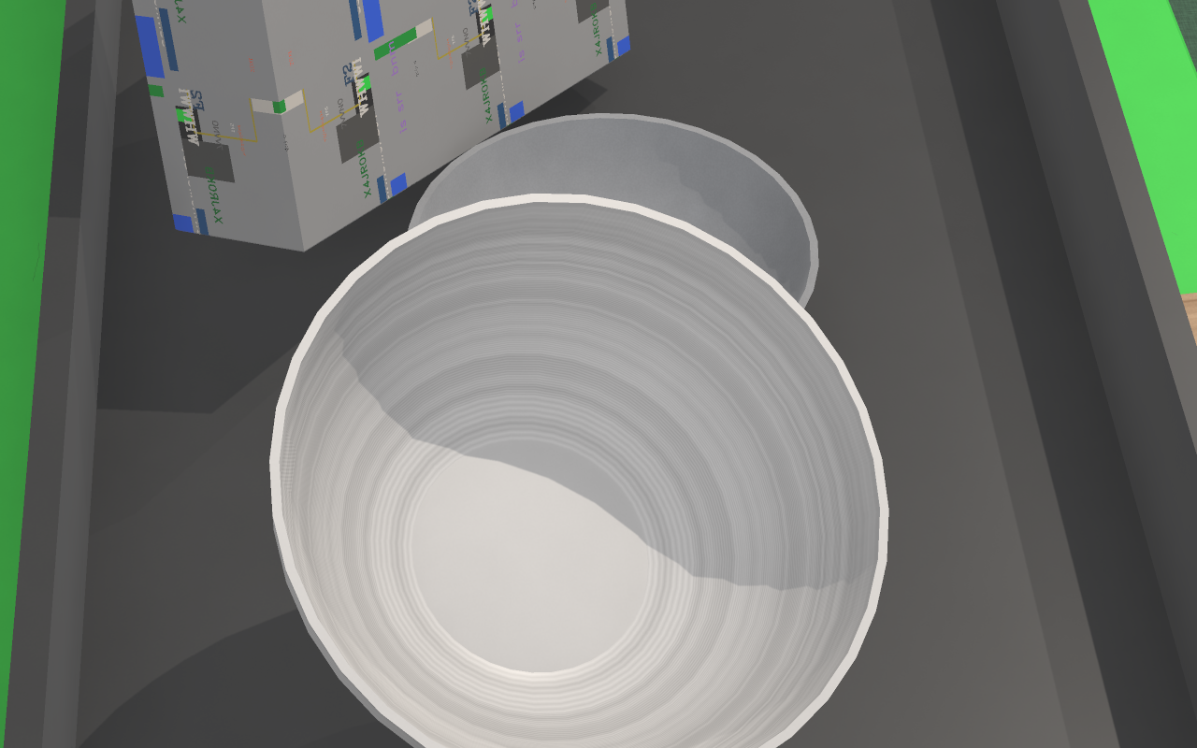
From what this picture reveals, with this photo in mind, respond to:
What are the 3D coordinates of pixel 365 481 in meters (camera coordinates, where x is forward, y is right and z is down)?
(0.949, -0.076, 0.035)

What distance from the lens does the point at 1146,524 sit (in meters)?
1.040

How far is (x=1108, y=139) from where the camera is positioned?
1.085 m

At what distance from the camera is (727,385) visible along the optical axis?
972 mm

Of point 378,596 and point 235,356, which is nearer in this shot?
point 378,596

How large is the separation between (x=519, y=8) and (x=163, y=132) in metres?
0.157

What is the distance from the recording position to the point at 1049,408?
1086 millimetres

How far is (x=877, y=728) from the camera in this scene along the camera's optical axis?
97.7 cm

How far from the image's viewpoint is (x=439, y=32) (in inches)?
42.90

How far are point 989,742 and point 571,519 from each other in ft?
0.522

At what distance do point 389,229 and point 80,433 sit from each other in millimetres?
181

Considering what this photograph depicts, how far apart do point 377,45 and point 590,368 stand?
6.38 inches

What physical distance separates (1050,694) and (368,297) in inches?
10.71

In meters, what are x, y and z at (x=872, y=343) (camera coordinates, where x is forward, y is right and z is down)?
(1.108, 0.105, -0.012)

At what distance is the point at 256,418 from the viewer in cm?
107.1

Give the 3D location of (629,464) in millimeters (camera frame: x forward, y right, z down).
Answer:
(984, 11, 31)

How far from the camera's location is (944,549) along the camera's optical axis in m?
1.035

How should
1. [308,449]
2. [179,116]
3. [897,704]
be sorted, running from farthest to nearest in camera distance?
[179,116]
[897,704]
[308,449]

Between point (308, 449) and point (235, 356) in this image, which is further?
point (235, 356)

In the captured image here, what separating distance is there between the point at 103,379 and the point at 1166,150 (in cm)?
44.6

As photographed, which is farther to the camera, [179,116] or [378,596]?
[179,116]

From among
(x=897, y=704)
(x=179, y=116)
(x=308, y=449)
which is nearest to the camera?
(x=308, y=449)

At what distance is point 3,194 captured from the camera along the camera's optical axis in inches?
45.72
